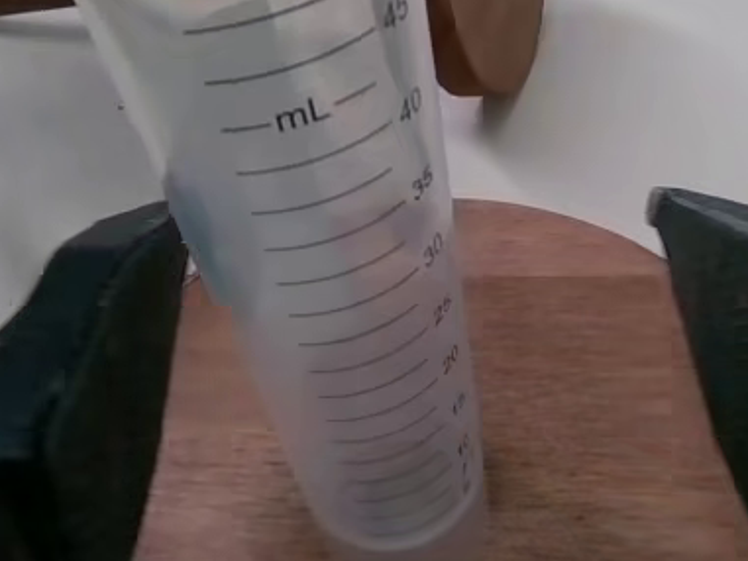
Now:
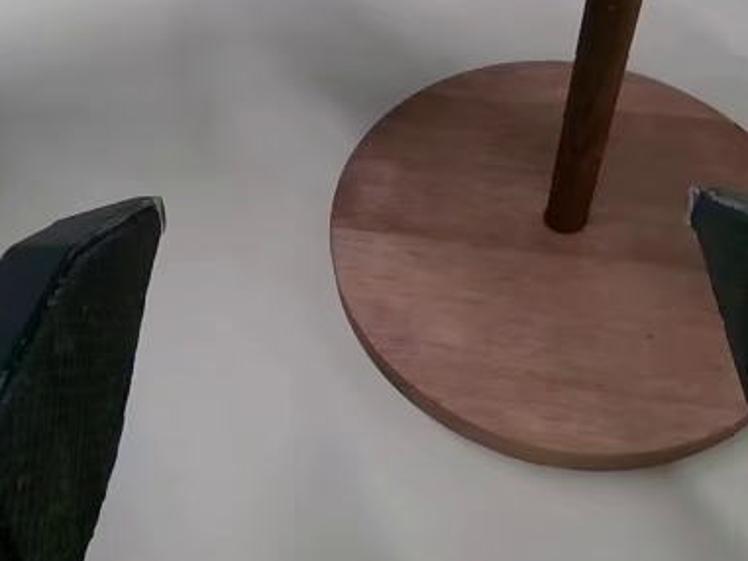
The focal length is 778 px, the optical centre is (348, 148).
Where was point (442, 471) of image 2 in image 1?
out of view
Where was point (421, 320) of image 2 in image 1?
out of view
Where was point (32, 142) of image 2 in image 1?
out of view
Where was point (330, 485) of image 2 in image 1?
out of view
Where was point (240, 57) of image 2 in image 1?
out of view
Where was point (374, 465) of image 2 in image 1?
out of view
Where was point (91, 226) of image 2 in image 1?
on the gripper
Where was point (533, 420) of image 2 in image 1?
out of view
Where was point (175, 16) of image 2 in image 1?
out of view
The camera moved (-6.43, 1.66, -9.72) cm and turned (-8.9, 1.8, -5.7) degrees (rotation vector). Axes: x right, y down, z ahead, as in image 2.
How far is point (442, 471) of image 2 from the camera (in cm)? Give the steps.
Same point in image 1: out of view, so can't triangulate
Depth ≈ 19.1 cm
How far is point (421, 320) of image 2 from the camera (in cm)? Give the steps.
Same point in image 1: out of view, so can't triangulate
Depth ≈ 20.8 cm
